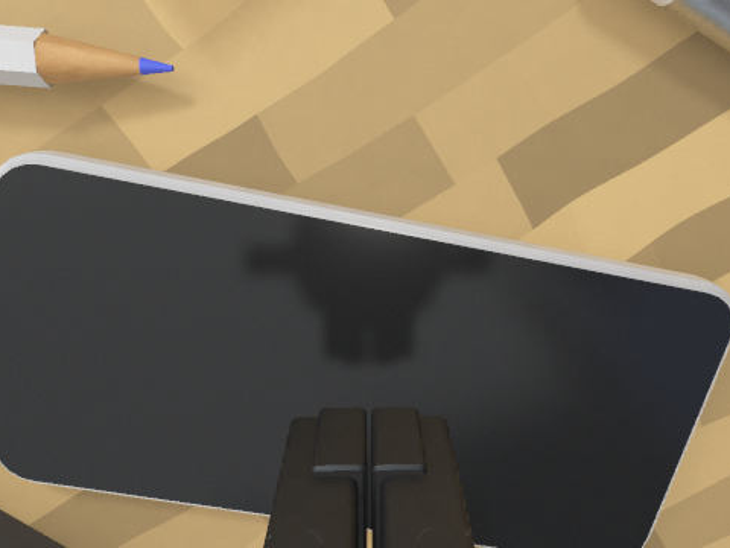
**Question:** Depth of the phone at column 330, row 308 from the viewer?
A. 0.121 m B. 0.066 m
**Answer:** A. 0.121 m

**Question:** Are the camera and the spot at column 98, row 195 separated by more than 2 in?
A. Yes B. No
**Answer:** A. Yes

